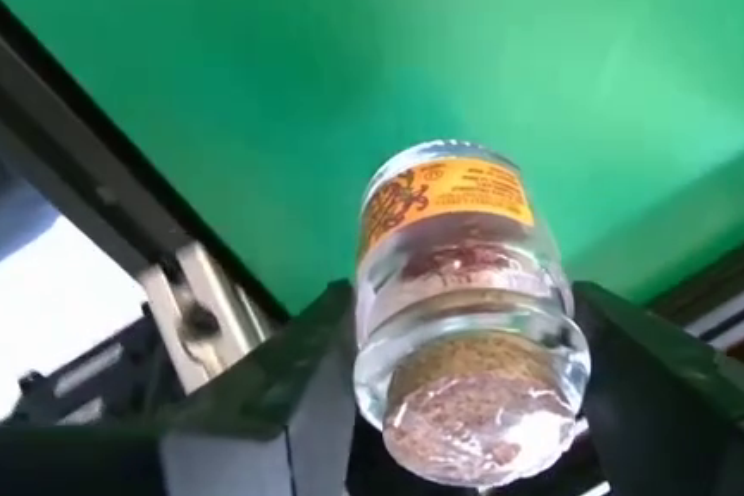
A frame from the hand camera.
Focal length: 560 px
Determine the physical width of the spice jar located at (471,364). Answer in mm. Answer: Approximately 34 mm
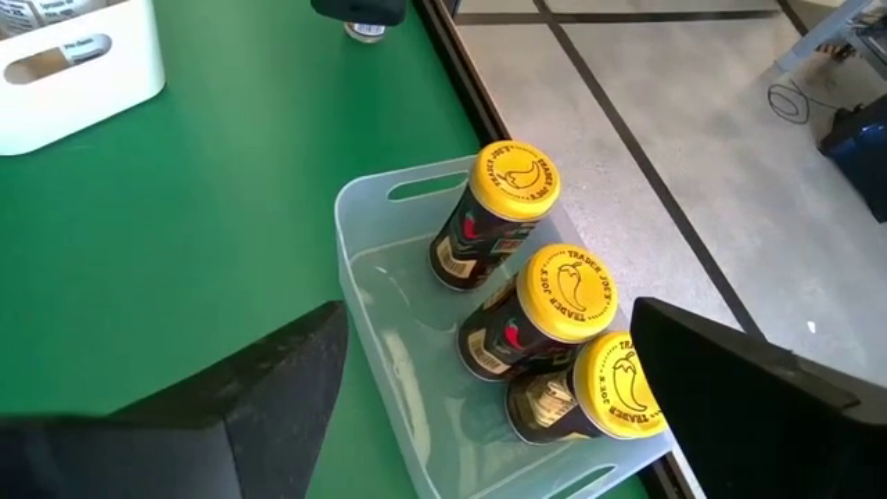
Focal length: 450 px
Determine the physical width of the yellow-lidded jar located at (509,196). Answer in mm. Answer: Approximately 44 mm
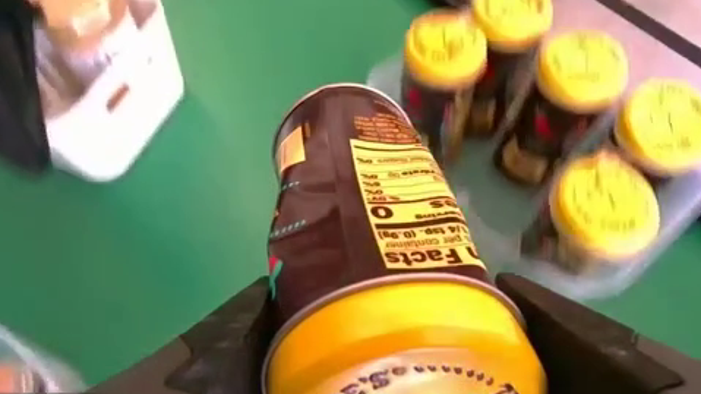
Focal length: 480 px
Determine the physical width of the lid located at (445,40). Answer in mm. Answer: Approximately 48 mm
